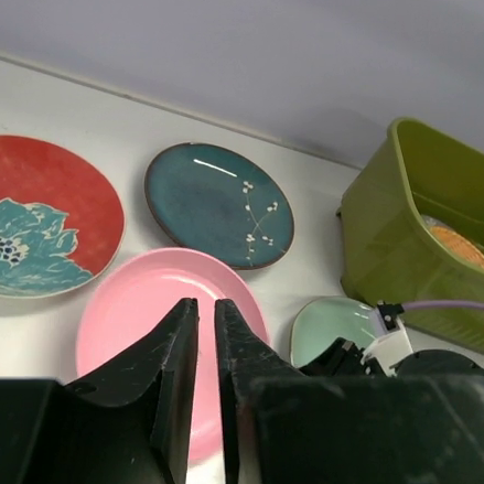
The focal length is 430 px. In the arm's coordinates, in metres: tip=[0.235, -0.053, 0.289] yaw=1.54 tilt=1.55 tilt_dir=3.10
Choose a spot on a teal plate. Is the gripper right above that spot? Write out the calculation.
Teal plate: pixel (326, 319)
Spot straight below the gripper: (85, 469)
Error right in the picture: about 0.273 m
Error up in the picture: about 0.202 m
Picture right, in the arm's axes = (cos(yaw), sin(yaw)) = (cos(1.54), sin(1.54)) = (0.031, 1.000)
Picture up, in the arm's axes = (-sin(yaw), cos(yaw)) = (-1.000, 0.031)
Move = error right * picture right + error up * picture up = 0.273 * (0.031, 1.000) + 0.202 * (-1.000, 0.031) = (-0.194, 0.279) m
Goal = tip + move = (0.235, -0.053) + (-0.194, 0.279) = (0.041, 0.226) m
Length of the move = sqrt((-0.194)^2 + 0.279^2) = 0.340 m
Lined up (within 0.02 m)? 0.340 >= 0.02, so no
